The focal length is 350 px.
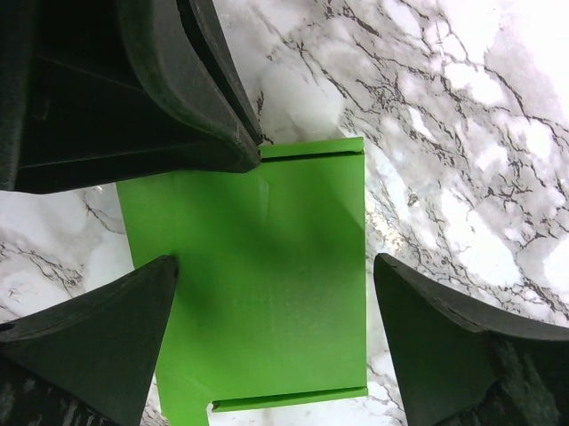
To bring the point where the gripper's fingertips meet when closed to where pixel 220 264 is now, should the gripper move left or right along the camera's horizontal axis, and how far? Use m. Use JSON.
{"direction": "left", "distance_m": 0.023}

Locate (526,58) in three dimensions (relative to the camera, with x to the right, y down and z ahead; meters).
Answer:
(0.116, -0.076, 0.167)

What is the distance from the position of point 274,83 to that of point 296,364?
0.433 feet

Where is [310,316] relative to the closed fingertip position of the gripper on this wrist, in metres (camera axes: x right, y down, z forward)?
(0.017, 0.027, 0.011)

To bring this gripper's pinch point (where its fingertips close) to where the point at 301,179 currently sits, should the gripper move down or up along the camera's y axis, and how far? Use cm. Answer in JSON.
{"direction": "up", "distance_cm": 3.4}

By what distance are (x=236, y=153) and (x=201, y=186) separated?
0.111 ft

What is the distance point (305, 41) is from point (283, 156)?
56 millimetres

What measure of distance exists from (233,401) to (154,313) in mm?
76

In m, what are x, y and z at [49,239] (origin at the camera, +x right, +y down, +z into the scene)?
(-0.116, 0.012, 0.169)

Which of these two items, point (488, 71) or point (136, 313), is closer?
point (136, 313)

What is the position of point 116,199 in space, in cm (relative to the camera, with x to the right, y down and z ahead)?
(-8.1, -0.7, 16.6)

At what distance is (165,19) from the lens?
50 mm

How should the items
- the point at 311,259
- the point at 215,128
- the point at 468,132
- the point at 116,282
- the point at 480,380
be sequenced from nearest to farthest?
1. the point at 480,380
2. the point at 215,128
3. the point at 116,282
4. the point at 311,259
5. the point at 468,132

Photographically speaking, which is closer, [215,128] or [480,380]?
[480,380]

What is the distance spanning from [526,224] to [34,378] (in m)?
0.22

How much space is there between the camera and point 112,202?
0.547ft

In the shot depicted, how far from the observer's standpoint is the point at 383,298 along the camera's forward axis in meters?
0.13

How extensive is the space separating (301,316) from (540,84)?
0.16 m

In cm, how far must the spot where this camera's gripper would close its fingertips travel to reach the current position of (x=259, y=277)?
1.1

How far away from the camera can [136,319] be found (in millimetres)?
110

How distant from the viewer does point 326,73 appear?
16.0 cm

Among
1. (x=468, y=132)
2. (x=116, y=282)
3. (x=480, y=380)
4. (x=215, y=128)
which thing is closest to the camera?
(x=480, y=380)

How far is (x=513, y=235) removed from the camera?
192 millimetres

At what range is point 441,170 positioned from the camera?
7.01 inches

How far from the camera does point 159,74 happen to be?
5.3cm

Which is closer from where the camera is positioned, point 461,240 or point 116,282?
point 116,282

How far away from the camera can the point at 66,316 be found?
0.08 m
